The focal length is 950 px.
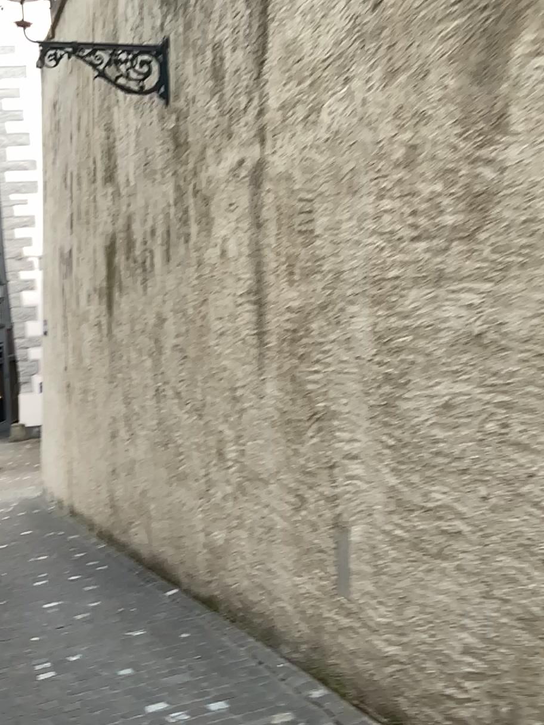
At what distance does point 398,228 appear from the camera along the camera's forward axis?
10.9 feet

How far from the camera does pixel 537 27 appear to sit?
2.52 m

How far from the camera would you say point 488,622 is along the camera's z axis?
292cm

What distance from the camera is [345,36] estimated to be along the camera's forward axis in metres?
3.70

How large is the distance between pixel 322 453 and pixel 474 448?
1247 millimetres

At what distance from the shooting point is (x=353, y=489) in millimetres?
3801

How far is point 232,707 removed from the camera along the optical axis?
4057mm

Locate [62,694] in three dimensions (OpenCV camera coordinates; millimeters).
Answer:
(-957, 1515, 4496)

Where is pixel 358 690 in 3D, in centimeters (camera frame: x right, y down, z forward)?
(35, 131, 393)

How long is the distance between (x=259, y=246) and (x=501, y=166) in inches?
84.8

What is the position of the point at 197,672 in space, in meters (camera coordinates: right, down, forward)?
(-0.35, 1.44, 4.57)

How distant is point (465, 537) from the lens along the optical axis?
3.01 m

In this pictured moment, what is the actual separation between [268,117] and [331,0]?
2.76ft

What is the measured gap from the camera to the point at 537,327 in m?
2.58

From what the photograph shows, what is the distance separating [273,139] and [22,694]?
2865mm

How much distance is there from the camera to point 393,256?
3374 millimetres
